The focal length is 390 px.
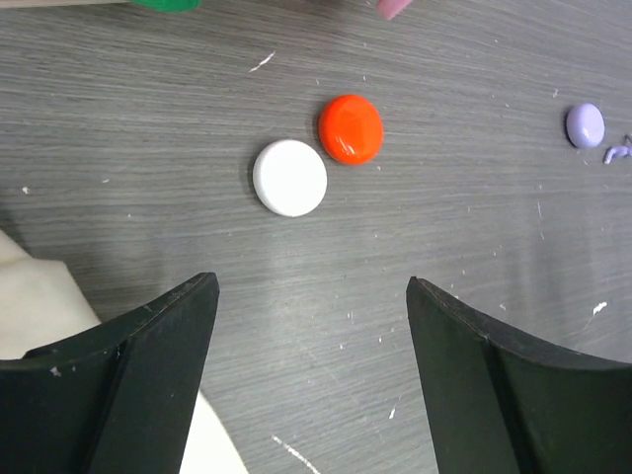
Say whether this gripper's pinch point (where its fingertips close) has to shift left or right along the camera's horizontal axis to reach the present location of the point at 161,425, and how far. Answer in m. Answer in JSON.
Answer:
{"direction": "left", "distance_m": 0.037}

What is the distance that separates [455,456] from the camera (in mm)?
98

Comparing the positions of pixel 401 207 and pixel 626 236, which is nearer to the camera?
pixel 401 207

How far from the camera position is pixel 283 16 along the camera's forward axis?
26.7cm

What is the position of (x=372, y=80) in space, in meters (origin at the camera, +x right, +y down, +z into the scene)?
(0.044, -0.123, 0.301)

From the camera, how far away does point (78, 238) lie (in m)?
0.203

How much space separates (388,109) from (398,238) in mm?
103

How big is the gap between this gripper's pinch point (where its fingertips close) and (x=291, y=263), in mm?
111

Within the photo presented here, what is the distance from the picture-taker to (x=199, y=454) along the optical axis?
0.191 m

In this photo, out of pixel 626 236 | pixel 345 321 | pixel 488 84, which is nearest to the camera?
pixel 345 321

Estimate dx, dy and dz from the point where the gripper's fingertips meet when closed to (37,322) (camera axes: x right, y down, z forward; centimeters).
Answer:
(-11.2, 1.8, 0.7)

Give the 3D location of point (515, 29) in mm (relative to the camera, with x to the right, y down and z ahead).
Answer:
(205, -215, 393)

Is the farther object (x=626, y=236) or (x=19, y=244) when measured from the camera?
(x=626, y=236)

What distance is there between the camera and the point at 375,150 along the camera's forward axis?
0.277m

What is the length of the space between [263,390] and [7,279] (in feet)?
0.494

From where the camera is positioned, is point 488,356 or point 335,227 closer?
point 488,356

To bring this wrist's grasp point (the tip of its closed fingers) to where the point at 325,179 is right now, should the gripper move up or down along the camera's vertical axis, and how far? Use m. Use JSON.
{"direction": "up", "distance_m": 0.056}

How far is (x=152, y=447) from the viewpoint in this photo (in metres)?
0.091

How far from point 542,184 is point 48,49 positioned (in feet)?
1.402

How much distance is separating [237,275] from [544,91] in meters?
0.384

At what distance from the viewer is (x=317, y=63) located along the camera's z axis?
0.278m

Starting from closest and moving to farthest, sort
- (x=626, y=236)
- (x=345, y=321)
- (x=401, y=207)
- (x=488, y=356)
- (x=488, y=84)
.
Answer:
(x=488, y=356), (x=345, y=321), (x=401, y=207), (x=488, y=84), (x=626, y=236)

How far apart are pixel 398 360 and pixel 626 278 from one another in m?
0.364

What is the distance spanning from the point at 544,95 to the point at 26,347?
484mm

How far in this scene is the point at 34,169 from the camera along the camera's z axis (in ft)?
0.640

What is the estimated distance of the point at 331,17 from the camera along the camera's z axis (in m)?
0.286

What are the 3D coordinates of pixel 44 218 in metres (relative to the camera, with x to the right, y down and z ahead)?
(-0.139, -0.010, 0.196)
